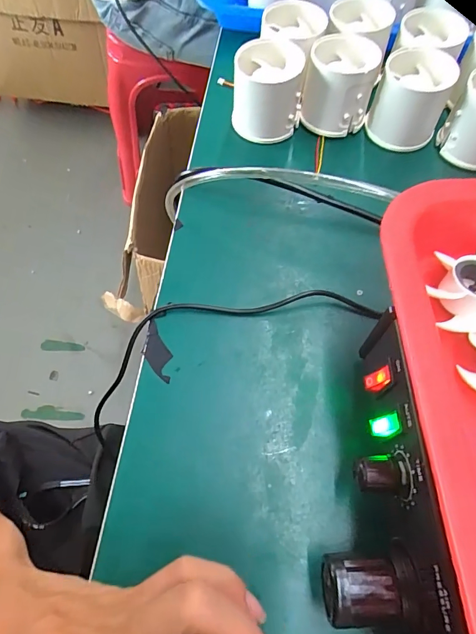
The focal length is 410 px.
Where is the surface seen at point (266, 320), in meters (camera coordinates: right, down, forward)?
(0.018, 0.003, 0.267)

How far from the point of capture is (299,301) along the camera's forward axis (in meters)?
0.274

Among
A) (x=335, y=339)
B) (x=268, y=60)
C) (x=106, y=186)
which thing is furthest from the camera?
(x=106, y=186)

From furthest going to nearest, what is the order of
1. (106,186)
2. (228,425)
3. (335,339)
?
(106,186) > (335,339) > (228,425)

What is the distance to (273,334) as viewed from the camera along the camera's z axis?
263 mm

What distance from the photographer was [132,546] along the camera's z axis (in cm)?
20.8

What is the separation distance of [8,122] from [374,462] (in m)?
1.724

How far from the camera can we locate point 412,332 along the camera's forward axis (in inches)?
6.97

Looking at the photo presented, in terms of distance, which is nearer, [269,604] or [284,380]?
[269,604]

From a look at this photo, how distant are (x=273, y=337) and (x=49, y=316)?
98.7cm

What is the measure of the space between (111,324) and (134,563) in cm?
89.9

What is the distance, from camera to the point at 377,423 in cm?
20.5

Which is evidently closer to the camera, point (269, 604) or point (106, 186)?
point (269, 604)

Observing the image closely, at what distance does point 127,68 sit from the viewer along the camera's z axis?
91.2 centimetres

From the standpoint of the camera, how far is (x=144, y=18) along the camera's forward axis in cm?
77.2

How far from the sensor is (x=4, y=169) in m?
1.429

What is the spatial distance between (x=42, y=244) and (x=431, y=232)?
4.079 feet

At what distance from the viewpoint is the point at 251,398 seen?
24.3cm

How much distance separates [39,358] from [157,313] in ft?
2.918

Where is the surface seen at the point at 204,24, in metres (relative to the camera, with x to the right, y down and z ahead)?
(-0.060, -0.531, 0.750)

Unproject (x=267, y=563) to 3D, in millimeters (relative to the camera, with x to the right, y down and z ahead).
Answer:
(14, 122, 206)

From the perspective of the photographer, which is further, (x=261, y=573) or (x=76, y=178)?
(x=76, y=178)

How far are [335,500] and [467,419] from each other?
83mm
